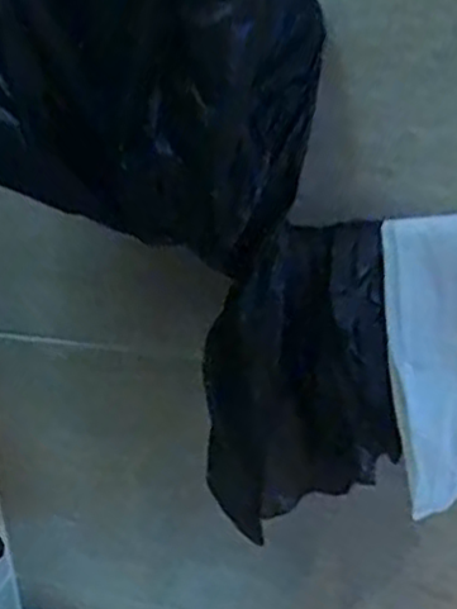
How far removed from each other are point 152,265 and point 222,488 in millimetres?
170

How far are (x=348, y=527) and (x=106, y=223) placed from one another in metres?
0.35

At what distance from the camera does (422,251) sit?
1.847 ft

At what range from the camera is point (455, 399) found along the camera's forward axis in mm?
602

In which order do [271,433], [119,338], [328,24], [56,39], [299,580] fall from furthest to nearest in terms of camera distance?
[299,580] > [119,338] > [271,433] > [328,24] > [56,39]

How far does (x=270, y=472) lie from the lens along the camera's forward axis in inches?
24.21

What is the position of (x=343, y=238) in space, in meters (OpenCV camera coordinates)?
(0.072, -0.041, 0.557)

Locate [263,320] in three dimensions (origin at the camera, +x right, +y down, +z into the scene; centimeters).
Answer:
(2.2, 1.1, 56.3)

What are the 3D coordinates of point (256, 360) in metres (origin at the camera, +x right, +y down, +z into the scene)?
(0.018, 0.038, 0.579)

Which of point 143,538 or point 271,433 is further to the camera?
point 143,538

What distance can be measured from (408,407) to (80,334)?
0.28m

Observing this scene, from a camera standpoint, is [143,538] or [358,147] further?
[143,538]

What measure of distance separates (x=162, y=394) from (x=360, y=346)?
0.669ft

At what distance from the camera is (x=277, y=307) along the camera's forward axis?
22.00 inches

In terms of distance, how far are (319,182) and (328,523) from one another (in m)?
0.30

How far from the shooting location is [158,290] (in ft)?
2.09

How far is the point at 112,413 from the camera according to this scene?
0.76 metres

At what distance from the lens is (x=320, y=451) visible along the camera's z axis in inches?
23.97

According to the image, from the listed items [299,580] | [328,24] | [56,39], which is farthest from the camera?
[299,580]

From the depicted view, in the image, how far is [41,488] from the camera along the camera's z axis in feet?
2.71

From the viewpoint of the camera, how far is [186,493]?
77.3cm

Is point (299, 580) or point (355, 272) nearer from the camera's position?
point (355, 272)

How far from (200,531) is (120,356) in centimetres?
19.6
